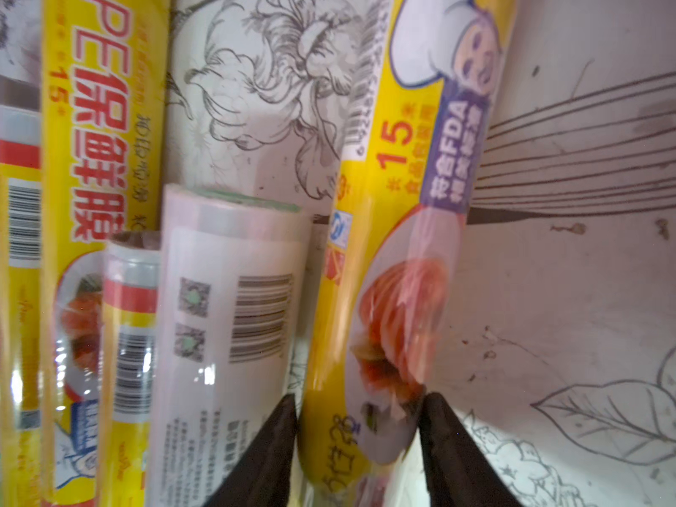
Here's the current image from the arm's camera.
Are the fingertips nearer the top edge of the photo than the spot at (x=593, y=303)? No.
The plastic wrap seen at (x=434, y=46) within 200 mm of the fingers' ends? Yes.
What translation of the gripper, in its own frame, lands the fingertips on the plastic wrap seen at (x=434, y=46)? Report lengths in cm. Shift 1.6 cm right, 9.7 cm up and 1.3 cm forward.
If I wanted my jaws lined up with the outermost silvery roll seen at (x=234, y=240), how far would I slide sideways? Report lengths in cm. 3.8 cm left.
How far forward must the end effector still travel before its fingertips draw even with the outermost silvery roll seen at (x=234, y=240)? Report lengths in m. I'd say 0.013 m.
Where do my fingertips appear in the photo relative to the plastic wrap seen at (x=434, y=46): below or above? In the photo, the fingertips are below the plastic wrap seen at (x=434, y=46).
